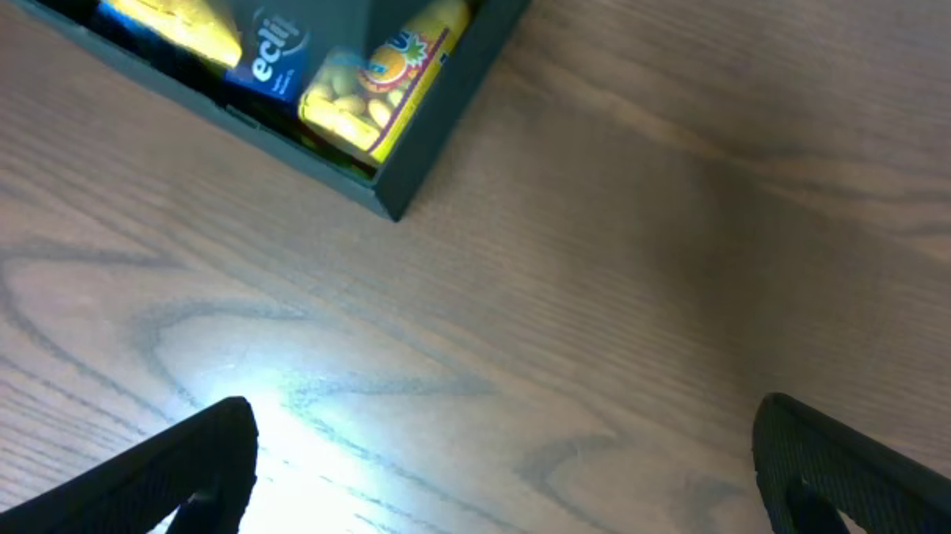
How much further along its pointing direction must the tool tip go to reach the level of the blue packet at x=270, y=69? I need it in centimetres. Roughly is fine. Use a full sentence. For the fingertips to be even with the blue packet at x=270, y=69, the arm must advance 20 cm.
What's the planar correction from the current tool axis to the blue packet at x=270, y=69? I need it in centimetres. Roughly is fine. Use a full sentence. Aiming the tool tip at the blue packet at x=270, y=69 without moving forward requires 11 cm to the left and 5 cm up.
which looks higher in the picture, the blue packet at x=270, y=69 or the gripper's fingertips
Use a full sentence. In the picture, the blue packet at x=270, y=69 appears higher than the gripper's fingertips.
